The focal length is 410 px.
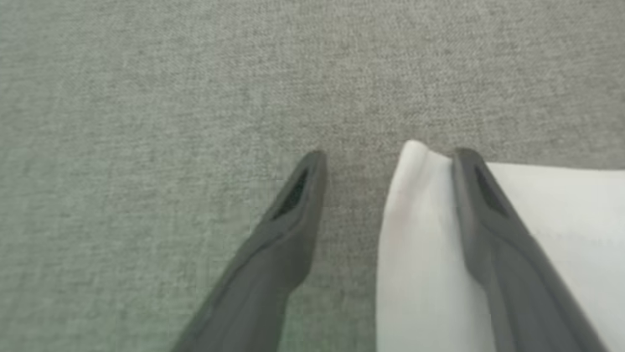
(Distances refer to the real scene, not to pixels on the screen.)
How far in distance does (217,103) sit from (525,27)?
0.278ft

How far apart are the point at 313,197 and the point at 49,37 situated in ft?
0.330

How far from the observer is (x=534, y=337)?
0.060 meters

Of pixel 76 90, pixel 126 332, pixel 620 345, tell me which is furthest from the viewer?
pixel 76 90

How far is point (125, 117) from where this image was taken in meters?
0.114

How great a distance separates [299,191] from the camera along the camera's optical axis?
92 mm

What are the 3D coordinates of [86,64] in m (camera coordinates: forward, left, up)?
(0.124, 0.063, 0.032)

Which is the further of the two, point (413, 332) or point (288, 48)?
point (288, 48)

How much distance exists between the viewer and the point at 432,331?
0.276ft

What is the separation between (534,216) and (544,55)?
4.3 cm

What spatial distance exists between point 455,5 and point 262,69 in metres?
0.057

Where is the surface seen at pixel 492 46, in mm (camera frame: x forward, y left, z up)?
(100, -47, 34)

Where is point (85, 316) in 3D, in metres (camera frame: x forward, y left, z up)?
(0.098, 0.049, -0.030)

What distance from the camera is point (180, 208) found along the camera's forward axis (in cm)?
10.1

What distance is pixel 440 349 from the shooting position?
0.271ft

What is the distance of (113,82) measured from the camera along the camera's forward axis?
119mm

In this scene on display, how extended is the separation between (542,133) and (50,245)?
11.9 cm

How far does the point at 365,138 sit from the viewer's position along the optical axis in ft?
0.322

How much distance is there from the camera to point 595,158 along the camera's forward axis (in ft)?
0.280

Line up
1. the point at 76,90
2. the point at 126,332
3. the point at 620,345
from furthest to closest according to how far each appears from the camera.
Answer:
1. the point at 76,90
2. the point at 126,332
3. the point at 620,345

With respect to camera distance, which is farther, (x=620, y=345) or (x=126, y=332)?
(x=126, y=332)
